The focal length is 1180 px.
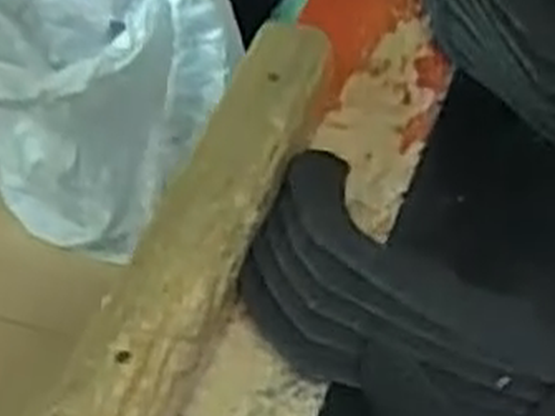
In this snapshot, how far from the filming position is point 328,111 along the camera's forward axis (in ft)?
2.108

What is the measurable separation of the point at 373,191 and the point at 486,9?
0.508ft

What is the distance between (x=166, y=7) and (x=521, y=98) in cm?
88.2

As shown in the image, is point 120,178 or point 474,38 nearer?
point 474,38

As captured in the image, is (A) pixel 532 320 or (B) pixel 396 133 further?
(B) pixel 396 133

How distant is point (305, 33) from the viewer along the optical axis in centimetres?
63.6

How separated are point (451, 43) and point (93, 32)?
102.3 cm

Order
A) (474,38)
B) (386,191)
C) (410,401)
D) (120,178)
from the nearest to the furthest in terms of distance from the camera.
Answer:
(410,401) < (386,191) < (474,38) < (120,178)

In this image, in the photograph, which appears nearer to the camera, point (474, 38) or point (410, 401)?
point (410, 401)

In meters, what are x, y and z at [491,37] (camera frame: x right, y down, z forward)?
(0.124, -0.099, 0.677)

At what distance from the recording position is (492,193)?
0.636 metres

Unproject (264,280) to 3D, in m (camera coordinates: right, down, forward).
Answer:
(-0.006, 0.034, 0.549)

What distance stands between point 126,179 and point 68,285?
0.179 m

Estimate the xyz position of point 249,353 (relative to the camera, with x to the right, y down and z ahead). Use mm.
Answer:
(-13, 66, 536)

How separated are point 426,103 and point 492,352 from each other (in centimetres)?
20.4

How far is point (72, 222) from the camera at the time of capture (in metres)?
1.839

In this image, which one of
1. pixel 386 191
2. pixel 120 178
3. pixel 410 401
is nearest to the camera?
pixel 410 401

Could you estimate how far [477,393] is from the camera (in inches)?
20.01

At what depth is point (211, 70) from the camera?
1.608 metres

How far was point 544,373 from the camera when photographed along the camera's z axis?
50.6cm

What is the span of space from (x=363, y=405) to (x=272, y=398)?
0.040 meters

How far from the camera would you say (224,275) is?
54.1 cm

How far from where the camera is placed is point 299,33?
0.633 meters
